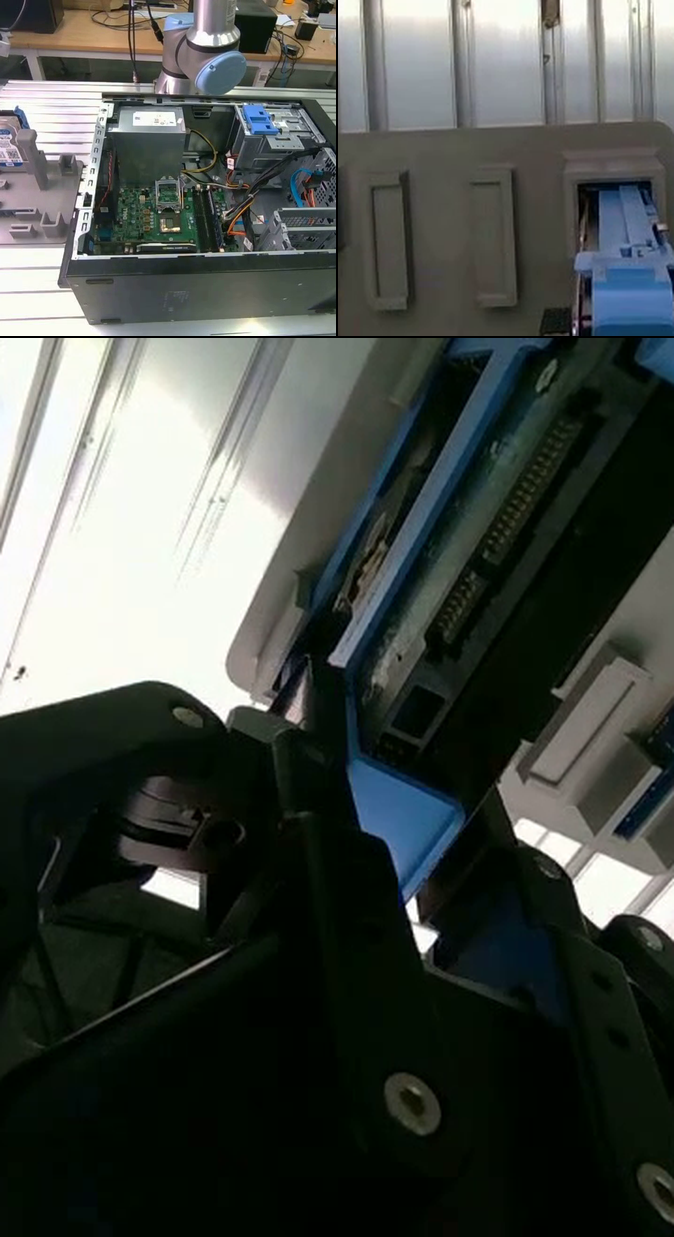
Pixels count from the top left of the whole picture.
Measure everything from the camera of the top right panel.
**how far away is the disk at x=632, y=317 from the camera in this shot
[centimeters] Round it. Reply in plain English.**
From the lens, the disk at x=632, y=317 is about 13 centimeters away.

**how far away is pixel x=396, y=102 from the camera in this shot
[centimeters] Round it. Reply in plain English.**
From the lens, pixel x=396, y=102 is about 29 centimeters away.

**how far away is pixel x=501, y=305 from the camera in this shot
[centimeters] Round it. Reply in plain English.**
From the lens, pixel x=501, y=305 is about 27 centimeters away.

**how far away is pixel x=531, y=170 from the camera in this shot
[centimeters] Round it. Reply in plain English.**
From the lens, pixel x=531, y=170 is about 27 centimeters away.

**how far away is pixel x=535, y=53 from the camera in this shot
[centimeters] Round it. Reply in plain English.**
From the lens, pixel x=535, y=53 is about 27 centimeters away.

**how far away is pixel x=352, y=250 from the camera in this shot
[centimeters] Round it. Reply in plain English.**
From the lens, pixel x=352, y=250 is about 29 centimeters away.

